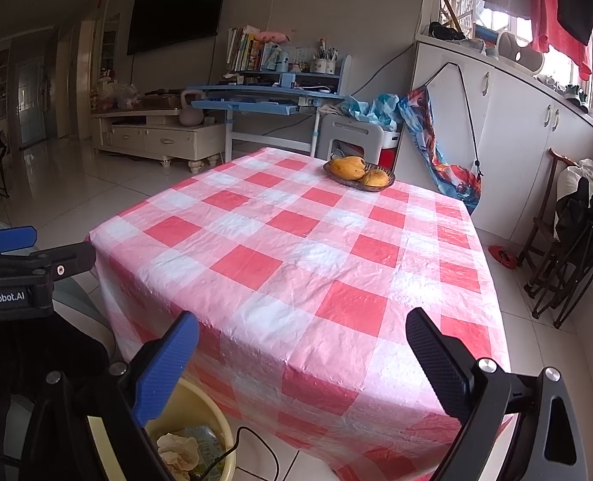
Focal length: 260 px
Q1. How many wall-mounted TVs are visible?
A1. There is one wall-mounted TV visible.

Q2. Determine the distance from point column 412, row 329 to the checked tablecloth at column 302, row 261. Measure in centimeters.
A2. 18.1 centimeters

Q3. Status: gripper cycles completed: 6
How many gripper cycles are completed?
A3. The status reports 6 completed gripper cycles.

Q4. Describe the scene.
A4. A table with a red-and-white checked cover stands in a tiled room, with a bowl of yellow fruit near its far edge. Behind it are a blue desk with books, a low cabinet, a dark wall-mounted screen and white cupboards. Black gripper parts show in the foreground, near a yellowish bin with some rubbish in it.

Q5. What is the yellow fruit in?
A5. The yellow fruit is in a dark shallow bowl on the table.

